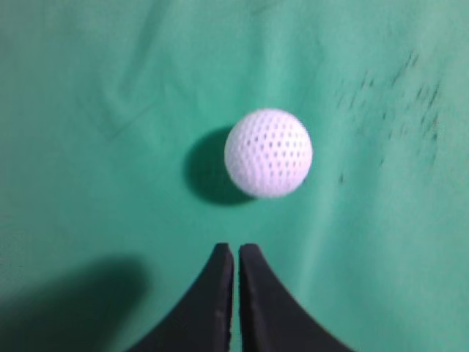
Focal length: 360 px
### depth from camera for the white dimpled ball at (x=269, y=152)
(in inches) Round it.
It's about 6 in away.

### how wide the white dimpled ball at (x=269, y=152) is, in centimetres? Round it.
Best guess: 4 cm.

